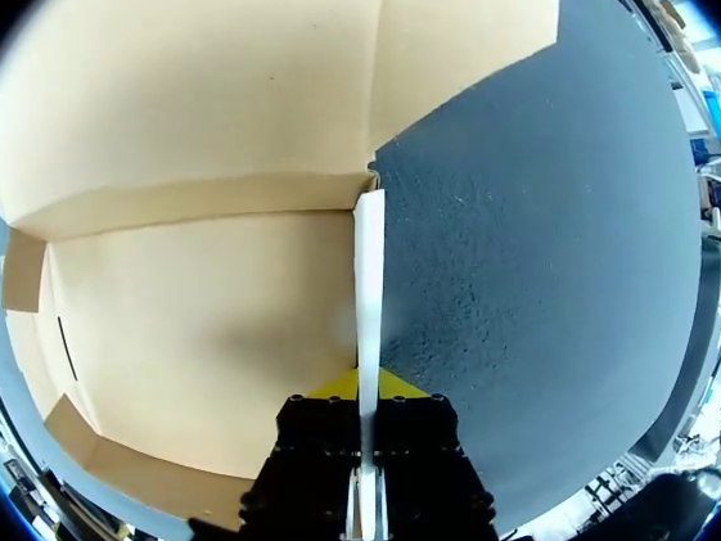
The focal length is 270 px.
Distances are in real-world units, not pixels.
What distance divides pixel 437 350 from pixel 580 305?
0.09 meters

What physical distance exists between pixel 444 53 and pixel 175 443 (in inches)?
9.81

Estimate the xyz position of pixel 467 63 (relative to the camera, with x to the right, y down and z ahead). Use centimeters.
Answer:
(4.8, -9.6, 9.1)

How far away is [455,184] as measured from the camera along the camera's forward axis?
97mm

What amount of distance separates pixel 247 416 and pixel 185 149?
12.4 cm

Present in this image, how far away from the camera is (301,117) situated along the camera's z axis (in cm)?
9.4

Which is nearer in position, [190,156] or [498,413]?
[190,156]

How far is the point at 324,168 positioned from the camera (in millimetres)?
95

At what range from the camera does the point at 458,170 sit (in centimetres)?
9.7

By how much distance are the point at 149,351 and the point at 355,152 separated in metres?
0.14

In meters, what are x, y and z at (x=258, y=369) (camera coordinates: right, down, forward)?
(-0.044, 0.043, 0.106)

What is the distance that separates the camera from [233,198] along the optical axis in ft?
0.32

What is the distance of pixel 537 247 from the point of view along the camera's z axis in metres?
0.10

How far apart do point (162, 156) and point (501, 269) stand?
16.0 cm

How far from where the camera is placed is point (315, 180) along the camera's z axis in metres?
0.10

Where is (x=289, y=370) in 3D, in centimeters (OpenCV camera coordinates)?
(-3.0, 4.2, 10.7)

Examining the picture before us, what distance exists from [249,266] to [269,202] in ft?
0.09

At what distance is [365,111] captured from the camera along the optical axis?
9.4 centimetres

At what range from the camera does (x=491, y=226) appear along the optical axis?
0.10 meters

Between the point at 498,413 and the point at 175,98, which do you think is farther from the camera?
the point at 498,413
